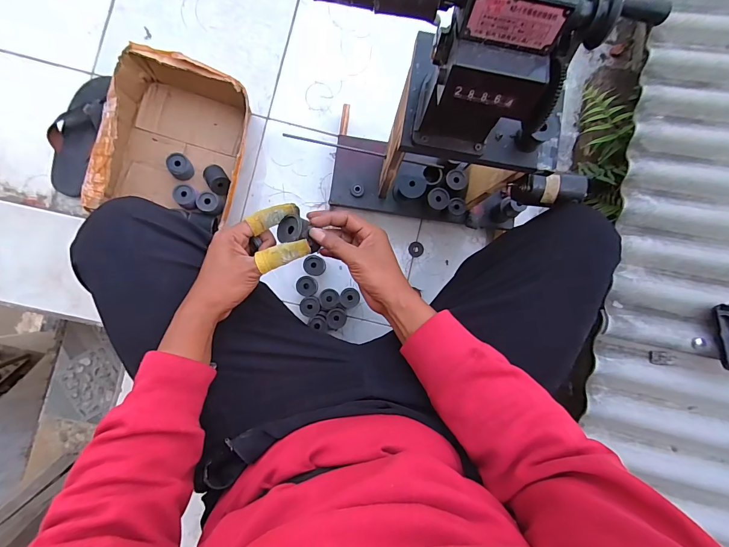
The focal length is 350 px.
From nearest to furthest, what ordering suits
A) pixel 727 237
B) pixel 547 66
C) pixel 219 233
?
pixel 547 66 < pixel 219 233 < pixel 727 237

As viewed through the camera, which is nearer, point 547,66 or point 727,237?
point 547,66

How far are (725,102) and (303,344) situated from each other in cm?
83.4

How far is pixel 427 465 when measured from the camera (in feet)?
1.10

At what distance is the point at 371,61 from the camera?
2.700 ft

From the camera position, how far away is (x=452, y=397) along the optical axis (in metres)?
0.41

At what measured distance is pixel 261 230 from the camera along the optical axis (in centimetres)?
44.8

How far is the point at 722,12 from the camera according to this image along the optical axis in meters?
0.66

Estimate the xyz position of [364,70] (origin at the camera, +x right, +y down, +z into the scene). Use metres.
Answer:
(-0.001, -0.476, 0.822)

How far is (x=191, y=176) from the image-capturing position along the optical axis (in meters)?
0.77

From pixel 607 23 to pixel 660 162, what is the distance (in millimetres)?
546

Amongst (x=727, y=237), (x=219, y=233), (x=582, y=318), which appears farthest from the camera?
(x=727, y=237)

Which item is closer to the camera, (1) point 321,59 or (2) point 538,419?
(2) point 538,419

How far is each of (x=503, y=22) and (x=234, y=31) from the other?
0.77 meters

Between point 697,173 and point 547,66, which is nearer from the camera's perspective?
point 547,66

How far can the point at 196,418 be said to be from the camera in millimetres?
404

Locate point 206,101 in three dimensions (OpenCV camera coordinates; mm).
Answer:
(-350, -382, 777)

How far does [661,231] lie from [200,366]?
78.6cm

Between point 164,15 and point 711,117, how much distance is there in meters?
1.15

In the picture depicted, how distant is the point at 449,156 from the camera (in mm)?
436

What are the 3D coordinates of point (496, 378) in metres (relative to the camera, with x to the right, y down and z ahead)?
(0.152, 0.120, 0.402)

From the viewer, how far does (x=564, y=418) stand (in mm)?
391

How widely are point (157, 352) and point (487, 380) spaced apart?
1.210ft
